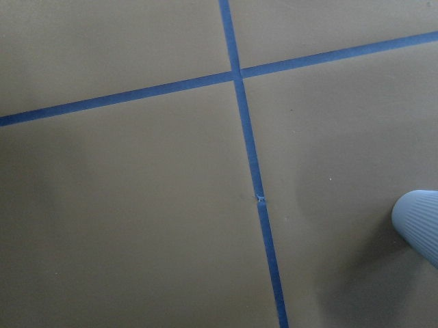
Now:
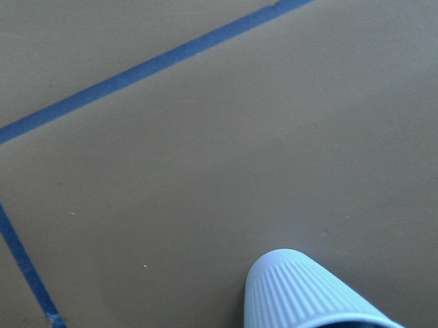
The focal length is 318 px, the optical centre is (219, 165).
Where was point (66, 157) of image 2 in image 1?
[300, 93]
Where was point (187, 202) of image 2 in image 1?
[370, 143]
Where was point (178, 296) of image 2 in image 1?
[346, 205]
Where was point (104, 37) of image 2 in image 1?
[348, 21]
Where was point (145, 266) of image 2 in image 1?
[330, 179]
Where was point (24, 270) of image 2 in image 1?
[251, 162]
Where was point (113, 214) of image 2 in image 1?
[320, 139]
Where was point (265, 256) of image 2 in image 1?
[414, 191]
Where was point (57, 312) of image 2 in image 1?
[263, 195]
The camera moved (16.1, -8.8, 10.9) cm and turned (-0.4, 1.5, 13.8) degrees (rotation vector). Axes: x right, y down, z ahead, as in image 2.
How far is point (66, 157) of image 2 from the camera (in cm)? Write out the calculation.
Same point in image 1: (300, 93)
Lens distortion: small
Without the rotation = (300, 93) rotated by (0.4, -1.5, -13.8) degrees = (272, 75)
Disparity in x = 272 − 66 = 206 px
Pixels from centre = 272 − 219 = 53 px
Depth = (focal length × move right − pixels from centre × move ahead) ÷ disparity = (318 × 16.1 − 53 × 10.9) ÷ 206 = (5119.8 − 577.7) ÷ 206 = 4542.1 ÷ 206 = 22.0 cm
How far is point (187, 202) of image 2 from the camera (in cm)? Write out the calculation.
Same point in image 1: (370, 143)
Lens distortion: small
Without the rotation = (370, 143) rotated by (0.4, -1.5, -13.8) degrees = (350, 107)
Disparity in x = 350 − 187 = 163 px
Pixels from centre = 350 − 219 = 131 px
Depth = (focal length × move right − pixels from centre × move ahead) ÷ disparity = (318 × 16.1 − 131 × 10.9) ÷ 163 = (5119.8 − 1427.9) ÷ 163 = 3691.9 ÷ 163 = 22.6 cm
